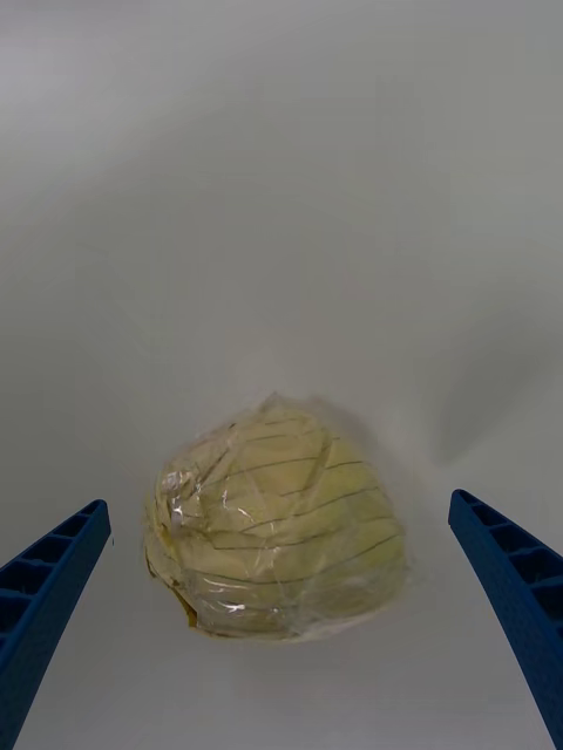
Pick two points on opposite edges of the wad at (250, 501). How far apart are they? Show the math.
True size ≈ 5.4 cm
Edges: (211, 432), (321, 627)
Apparent size = √((321 − 211)² + (627 − 432)²) = 224 px
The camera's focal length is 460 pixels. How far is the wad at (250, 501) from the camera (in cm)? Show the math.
Depth = focal length × true size ÷ apparent size = 460 × 5.4 ÷ 224 = 11.1 cm
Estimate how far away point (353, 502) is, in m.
0.110
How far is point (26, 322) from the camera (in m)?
0.181
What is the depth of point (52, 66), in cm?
18.8
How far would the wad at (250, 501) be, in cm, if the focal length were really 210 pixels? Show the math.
Depth = focal length × true size ÷ apparent size = 210 × 5.4 ÷ 224 = 5.1 cm
